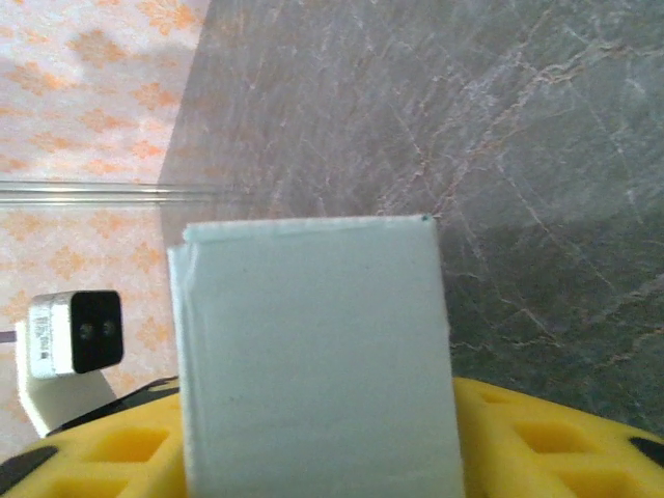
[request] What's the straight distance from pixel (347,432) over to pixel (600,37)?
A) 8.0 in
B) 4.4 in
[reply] B) 4.4 in
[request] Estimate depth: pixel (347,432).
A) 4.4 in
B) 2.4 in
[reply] B) 2.4 in
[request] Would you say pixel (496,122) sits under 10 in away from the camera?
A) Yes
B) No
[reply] A) Yes
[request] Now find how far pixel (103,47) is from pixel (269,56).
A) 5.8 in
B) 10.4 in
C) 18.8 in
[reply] B) 10.4 in
